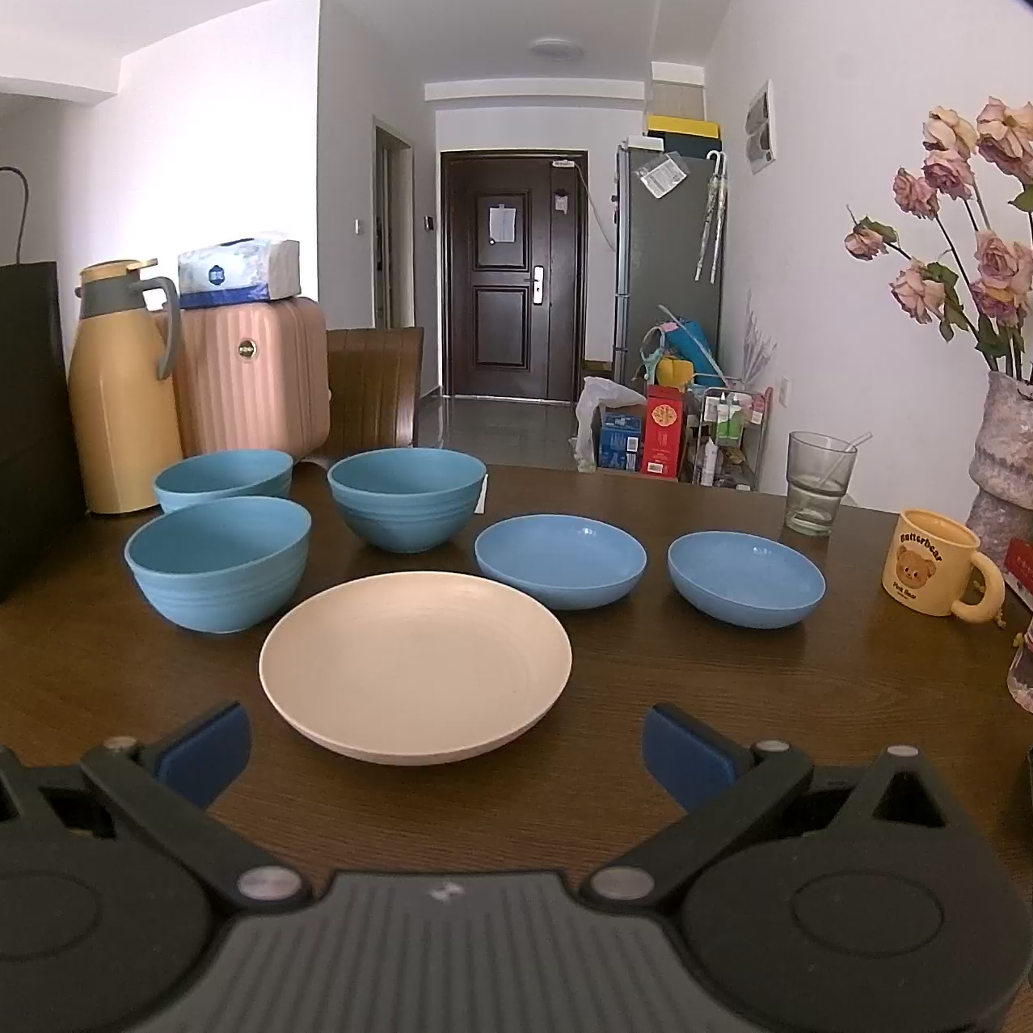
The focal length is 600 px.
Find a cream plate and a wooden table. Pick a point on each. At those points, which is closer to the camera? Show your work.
Cream plate: at (415, 666), depth: about 39.6 cm
Wooden table: at (609, 791), depth: about 30.3 cm
Depths: 30.3 < 39.6
Answer: wooden table
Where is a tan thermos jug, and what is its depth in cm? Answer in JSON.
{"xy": [124, 403], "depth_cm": 62.9}
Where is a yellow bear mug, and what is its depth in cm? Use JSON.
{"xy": [937, 573], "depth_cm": 42.6}
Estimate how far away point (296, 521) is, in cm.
48.3
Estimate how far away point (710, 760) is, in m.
0.094
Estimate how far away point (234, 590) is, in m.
0.392
